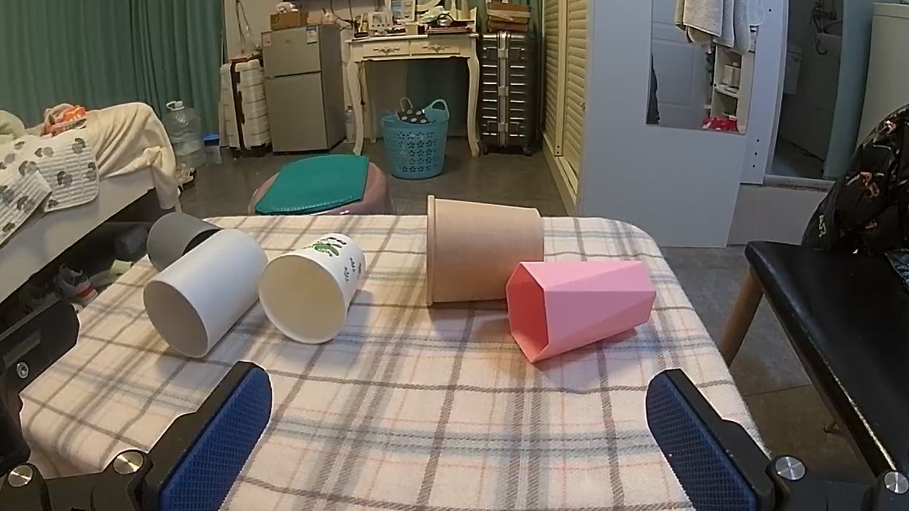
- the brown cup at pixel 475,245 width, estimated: 9 cm.
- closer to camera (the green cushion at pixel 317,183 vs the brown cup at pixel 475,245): The brown cup.
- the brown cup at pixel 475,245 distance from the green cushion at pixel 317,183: 54 cm.
